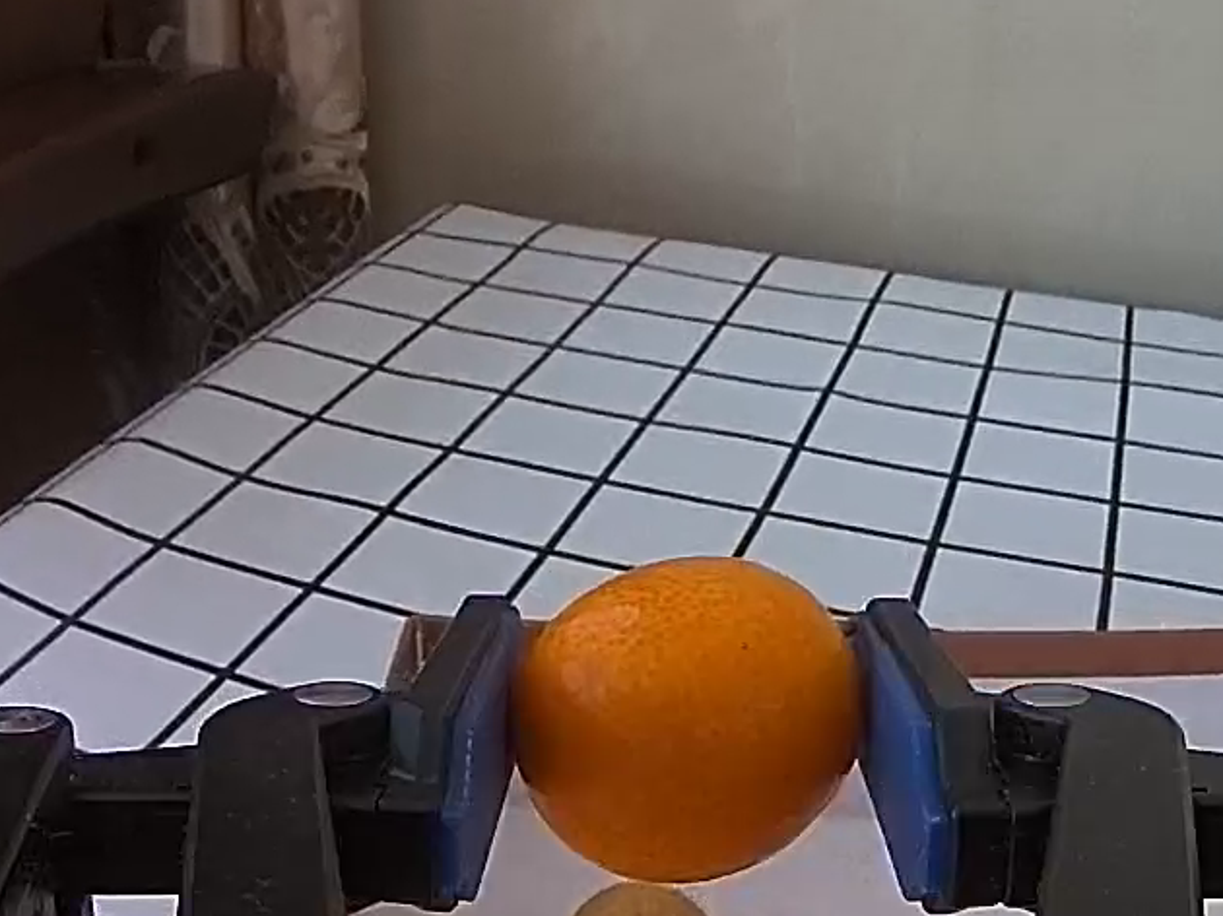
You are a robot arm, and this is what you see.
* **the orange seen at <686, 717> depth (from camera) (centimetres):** 12.6
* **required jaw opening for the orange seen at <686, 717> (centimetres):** 3.2
